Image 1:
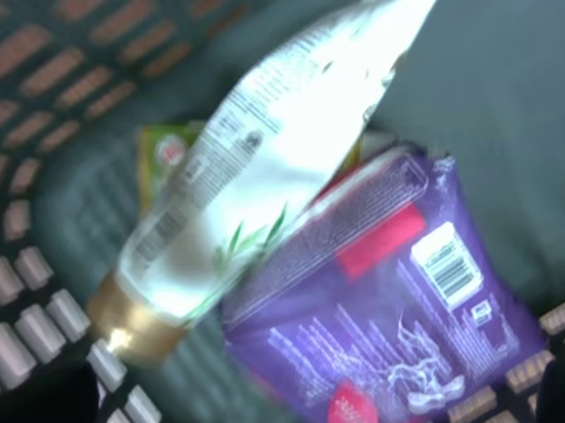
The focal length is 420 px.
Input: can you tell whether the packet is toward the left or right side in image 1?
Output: Right.
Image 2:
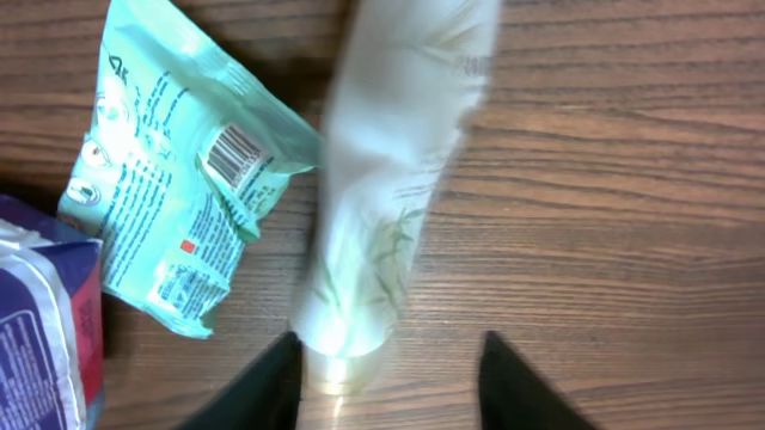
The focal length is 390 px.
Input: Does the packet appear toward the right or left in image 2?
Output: Left.
